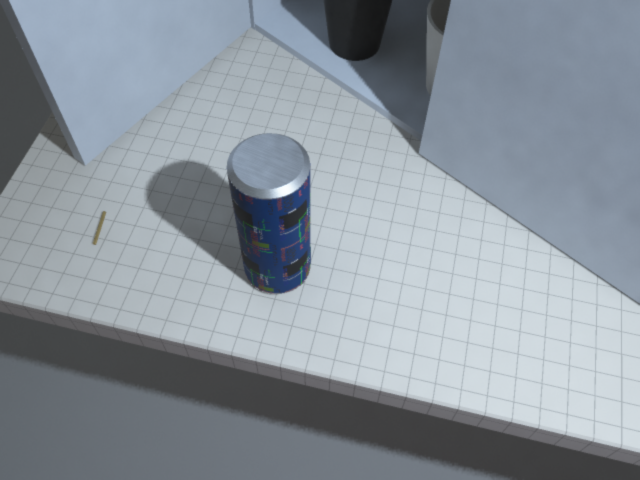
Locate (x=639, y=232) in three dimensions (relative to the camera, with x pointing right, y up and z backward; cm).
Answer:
(22.5, 0.5, -46.2)

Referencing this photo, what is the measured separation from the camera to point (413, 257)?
532 millimetres

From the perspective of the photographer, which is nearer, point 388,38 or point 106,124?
point 106,124

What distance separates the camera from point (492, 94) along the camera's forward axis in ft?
1.57

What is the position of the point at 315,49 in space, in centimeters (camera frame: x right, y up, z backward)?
(-0.4, 18.9, -65.0)

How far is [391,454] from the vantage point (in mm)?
1057

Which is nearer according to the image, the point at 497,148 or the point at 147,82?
the point at 497,148

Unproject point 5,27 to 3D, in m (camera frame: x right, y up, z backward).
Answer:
(-0.765, 0.517, -1.594)

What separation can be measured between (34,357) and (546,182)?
961 millimetres

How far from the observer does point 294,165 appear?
0.41m

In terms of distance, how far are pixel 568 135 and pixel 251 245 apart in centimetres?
23.2

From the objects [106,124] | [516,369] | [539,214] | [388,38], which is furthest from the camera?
[388,38]

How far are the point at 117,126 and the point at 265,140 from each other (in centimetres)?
22.1

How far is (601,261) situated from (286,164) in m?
0.27

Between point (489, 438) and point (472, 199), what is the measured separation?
640mm

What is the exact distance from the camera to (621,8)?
36.7 cm

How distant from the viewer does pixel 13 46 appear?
155.9 cm

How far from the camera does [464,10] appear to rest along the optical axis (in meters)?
0.45

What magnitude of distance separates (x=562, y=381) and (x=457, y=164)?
195 millimetres

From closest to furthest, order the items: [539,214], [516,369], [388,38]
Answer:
1. [516,369]
2. [539,214]
3. [388,38]

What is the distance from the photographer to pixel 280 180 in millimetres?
404

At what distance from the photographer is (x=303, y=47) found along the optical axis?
65.1cm

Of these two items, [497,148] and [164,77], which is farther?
[164,77]
